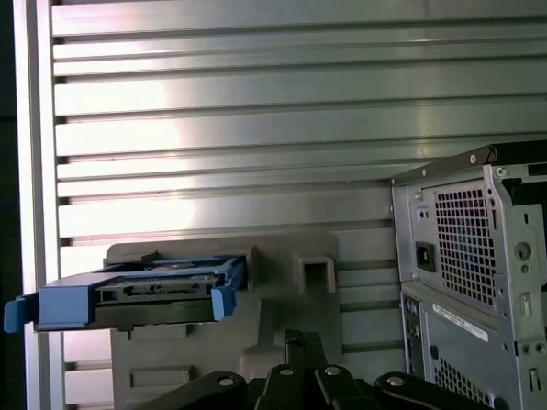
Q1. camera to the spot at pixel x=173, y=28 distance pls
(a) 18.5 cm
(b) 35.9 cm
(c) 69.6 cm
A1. b

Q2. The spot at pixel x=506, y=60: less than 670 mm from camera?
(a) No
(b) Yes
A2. b

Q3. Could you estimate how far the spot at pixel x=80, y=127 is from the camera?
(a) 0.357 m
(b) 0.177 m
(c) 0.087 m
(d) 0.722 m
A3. a

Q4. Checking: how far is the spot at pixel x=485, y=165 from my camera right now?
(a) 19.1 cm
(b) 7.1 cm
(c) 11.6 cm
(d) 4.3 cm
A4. a

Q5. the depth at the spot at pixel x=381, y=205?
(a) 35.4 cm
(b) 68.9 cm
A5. a

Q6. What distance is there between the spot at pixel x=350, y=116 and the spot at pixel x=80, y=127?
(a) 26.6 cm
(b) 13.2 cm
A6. a

